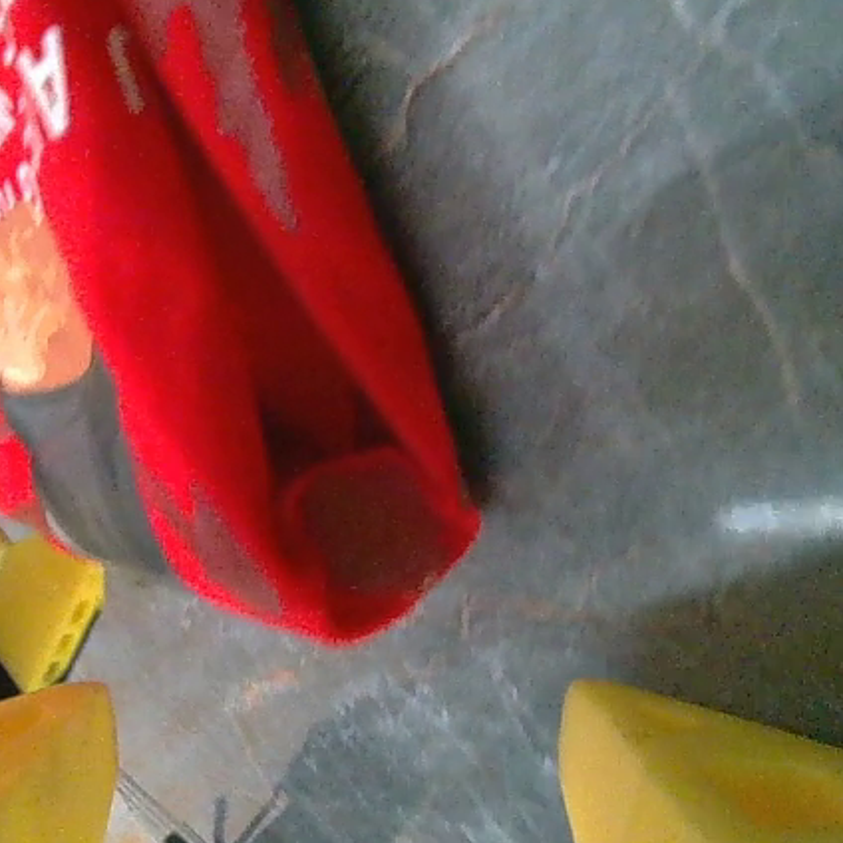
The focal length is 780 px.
The TCP must translate sideways to align with the red shirt at [189, 333], by 1.5 centimeters left.
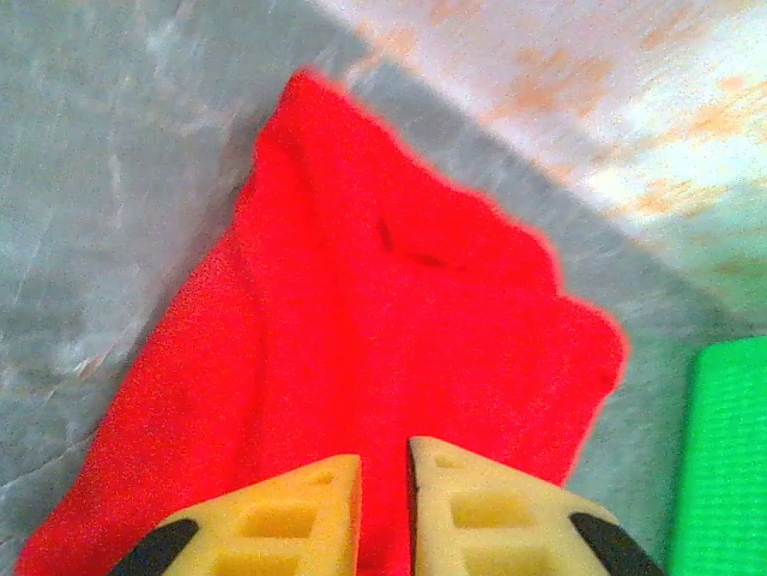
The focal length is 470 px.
The TCP must translate sideways to align with the red t-shirt at [396, 300], by 0.5 centimeters right.
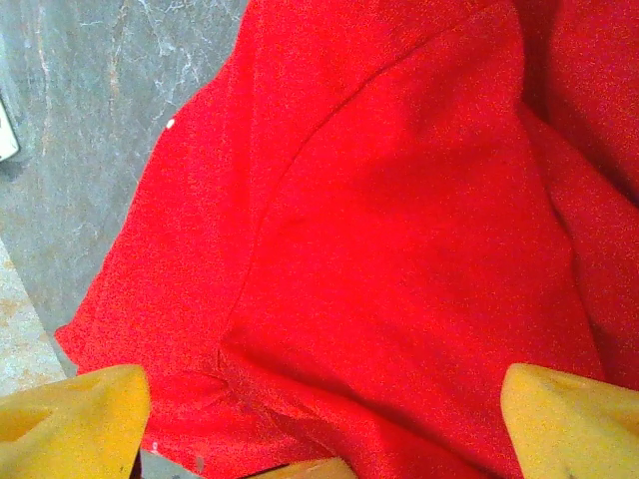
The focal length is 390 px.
The TCP must translate sideways to align with the red cloth at [399, 230], by 2.3 centimeters right.
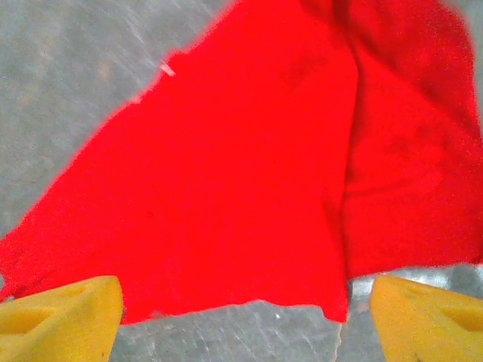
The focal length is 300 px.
The TCP must translate sideways to align with the red hem at [264, 166], by 1.5 centimeters right.
